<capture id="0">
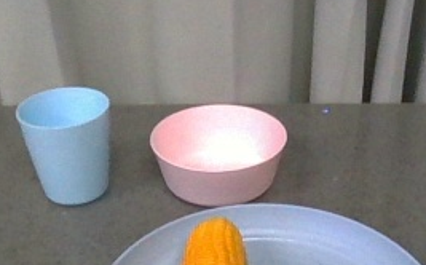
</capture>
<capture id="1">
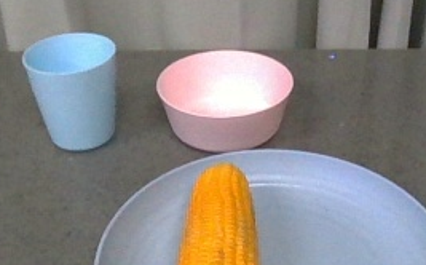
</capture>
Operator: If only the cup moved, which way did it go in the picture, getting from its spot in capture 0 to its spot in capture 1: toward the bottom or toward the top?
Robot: toward the top
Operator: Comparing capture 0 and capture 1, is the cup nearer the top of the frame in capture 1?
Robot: yes
